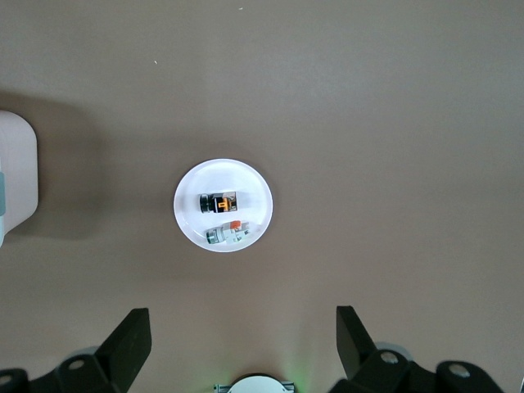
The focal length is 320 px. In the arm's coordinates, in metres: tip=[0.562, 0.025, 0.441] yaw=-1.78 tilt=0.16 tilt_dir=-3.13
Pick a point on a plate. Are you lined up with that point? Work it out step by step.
Plate: pixel (238, 175)
Spot straight below the gripper: (247, 165)
Gap right in the image ≈ -0.016 m
Gap up in the image ≈ -0.020 m
Image right, in the arm's axes = (cos(yaw), sin(yaw)) = (cos(-1.78), sin(-1.78)) = (-0.208, -0.978)
Image up, in the arm's axes = (-sin(yaw), cos(yaw)) = (0.978, -0.208)
Move = gap right · image right + gap up · image up = -0.016 · (-0.208, -0.978) + (-0.020) · (0.978, -0.208) = (-0.016, 0.020) m
Goal = tip + move = (0.562, 0.025) + (-0.016, 0.020) = (0.546, 0.045) m
Distance to move = √((-0.016)² + 0.020²) = 0.026 m
Lined up (within 0.02 m)? 0.026 ≥ 0.02, so no
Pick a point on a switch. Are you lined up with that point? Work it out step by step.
Switch: pixel (219, 201)
Spot straight below the gripper: (247, 165)
Gap right in the image ≈ -0.052 m
Gap up in the image ≈ -0.060 m
Image right, in the arm's axes = (cos(yaw), sin(yaw)) = (cos(-1.78), sin(-1.78)) = (-0.208, -0.978)
Image up, in the arm's axes = (-sin(yaw), cos(yaw)) = (0.978, -0.208)
Move = gap right · image right + gap up · image up = -0.052 · (-0.208, -0.978) + (-0.060) · (0.978, -0.208) = (-0.048, 0.063) m
Goal = tip + move = (0.562, 0.025) + (-0.048, 0.063) = (0.514, 0.088) m
Distance to move = √((-0.048)² + 0.063²) = 0.079 m
Lined up (within 0.02 m)? 0.079 ≥ 0.02, so no
